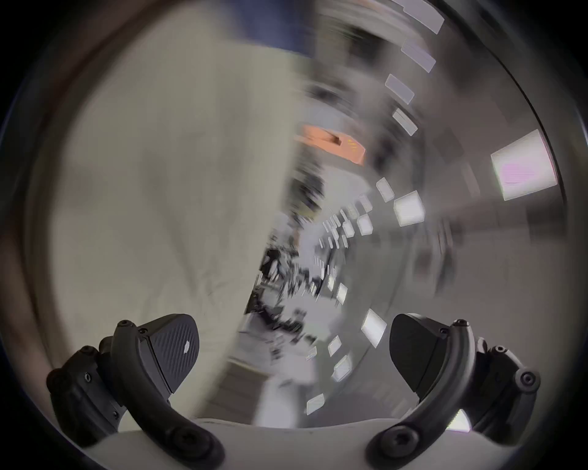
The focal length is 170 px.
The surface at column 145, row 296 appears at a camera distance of 17.9 cm.
